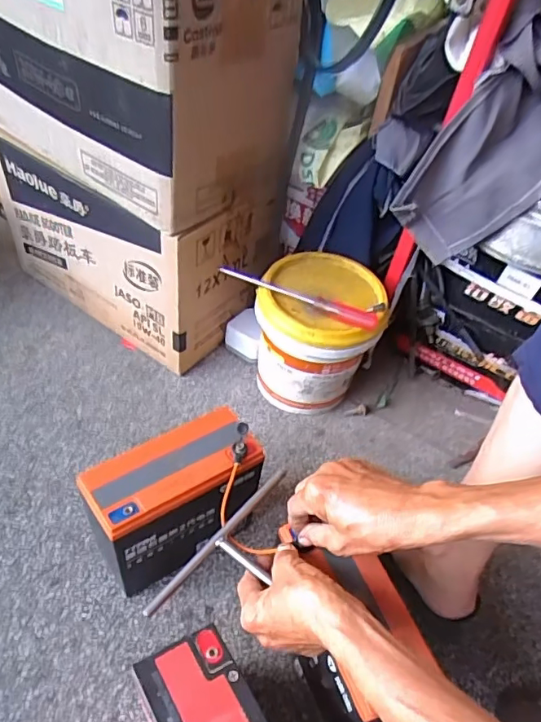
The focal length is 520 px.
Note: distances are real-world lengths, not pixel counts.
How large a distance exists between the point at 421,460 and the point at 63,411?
0.544m

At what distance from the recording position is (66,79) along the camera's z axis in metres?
0.664

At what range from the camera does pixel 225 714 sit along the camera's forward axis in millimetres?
346

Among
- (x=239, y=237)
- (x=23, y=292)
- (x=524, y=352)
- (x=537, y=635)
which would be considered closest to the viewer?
(x=524, y=352)

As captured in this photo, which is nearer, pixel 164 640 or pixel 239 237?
pixel 164 640

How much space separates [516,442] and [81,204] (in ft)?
2.099

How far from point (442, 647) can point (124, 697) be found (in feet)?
1.224

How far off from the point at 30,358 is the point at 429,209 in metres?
0.623

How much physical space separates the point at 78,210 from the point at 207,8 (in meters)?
0.326

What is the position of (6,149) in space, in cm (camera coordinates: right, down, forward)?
(-39.9, -29.2, 82.7)

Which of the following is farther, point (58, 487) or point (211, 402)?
point (211, 402)

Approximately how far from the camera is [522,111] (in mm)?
685

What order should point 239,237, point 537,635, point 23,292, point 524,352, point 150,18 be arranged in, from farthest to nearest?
point 23,292
point 239,237
point 537,635
point 150,18
point 524,352

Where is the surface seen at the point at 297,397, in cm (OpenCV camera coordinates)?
(3.4, 7.1, 79.0)

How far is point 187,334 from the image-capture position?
810mm

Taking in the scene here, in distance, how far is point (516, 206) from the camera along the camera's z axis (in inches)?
27.47

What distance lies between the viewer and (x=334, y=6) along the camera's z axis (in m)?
0.716

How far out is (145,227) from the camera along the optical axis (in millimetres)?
703

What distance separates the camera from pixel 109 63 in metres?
0.609

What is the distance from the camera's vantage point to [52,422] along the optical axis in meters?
0.744

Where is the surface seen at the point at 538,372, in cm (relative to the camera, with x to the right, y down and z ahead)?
(21.6, 2.0, 45.4)

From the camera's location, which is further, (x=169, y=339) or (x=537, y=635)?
(x=169, y=339)

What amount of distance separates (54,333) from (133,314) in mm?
157
